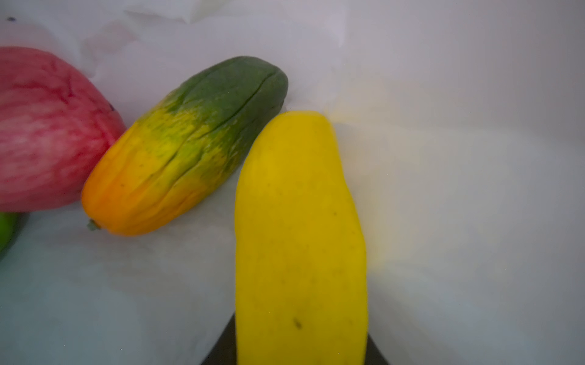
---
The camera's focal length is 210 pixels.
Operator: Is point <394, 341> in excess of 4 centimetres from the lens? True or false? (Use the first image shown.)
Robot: true
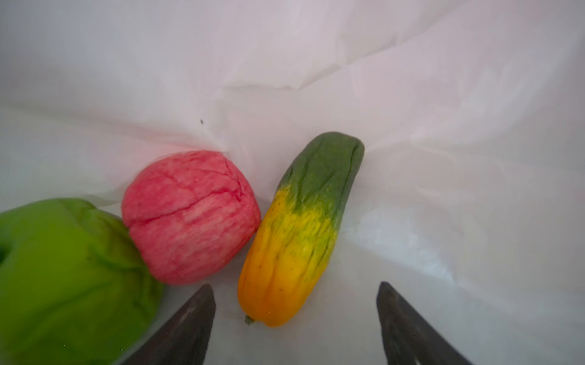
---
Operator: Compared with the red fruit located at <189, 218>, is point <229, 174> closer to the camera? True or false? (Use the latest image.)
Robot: false
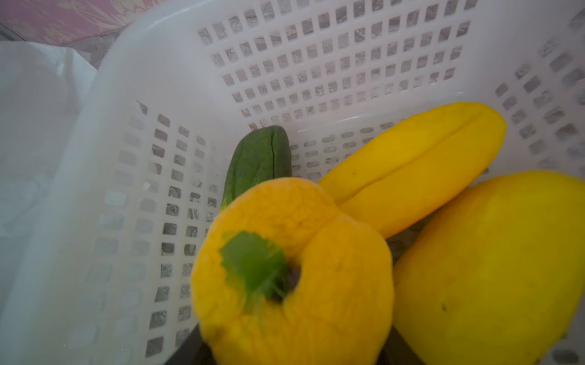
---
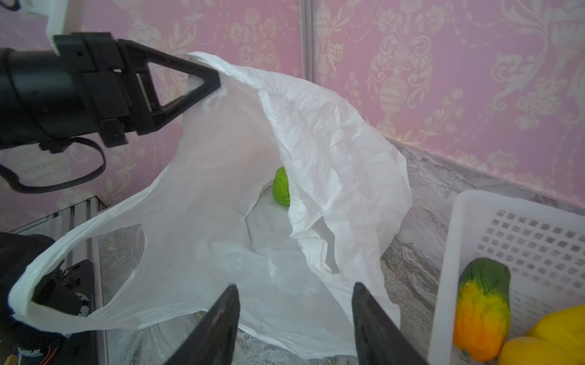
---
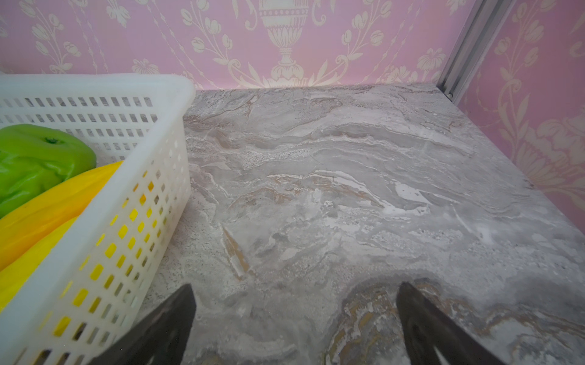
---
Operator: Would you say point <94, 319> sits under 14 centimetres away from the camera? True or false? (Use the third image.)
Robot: true
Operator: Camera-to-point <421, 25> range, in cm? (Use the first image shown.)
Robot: About 19.8 centimetres from the camera.
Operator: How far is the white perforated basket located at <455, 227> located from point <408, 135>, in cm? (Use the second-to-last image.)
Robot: approx 41.8 centimetres
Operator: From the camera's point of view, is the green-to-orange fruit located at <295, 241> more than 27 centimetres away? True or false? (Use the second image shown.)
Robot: false
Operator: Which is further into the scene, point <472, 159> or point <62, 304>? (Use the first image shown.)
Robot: Point <472, 159> is the more distant one.
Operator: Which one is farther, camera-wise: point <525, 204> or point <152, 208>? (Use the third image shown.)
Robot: Point <152, 208> is the farther one.
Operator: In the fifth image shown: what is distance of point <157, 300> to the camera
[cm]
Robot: 15.8 centimetres from the camera.
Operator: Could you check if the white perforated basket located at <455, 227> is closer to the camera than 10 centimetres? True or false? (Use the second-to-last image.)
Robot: false
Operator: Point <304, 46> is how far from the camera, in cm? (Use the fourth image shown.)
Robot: 72.2 centimetres from the camera.
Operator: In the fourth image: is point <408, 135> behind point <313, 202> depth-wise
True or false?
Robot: true
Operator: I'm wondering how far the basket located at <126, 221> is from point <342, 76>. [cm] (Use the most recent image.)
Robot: They're about 41.2 centimetres apart.
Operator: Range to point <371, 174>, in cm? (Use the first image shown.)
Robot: I'd say 13.3 centimetres.
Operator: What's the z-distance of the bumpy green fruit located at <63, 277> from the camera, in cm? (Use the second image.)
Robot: The depth is 8.3 centimetres.
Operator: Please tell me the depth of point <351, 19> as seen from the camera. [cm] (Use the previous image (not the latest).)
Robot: The camera is 59.4 centimetres from point <351, 19>.
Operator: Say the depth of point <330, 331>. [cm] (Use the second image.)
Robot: I'd estimate 12.5 centimetres.
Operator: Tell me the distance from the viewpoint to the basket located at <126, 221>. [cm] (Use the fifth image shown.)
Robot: Roughly 11.9 centimetres.
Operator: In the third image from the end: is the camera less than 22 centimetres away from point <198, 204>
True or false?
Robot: true
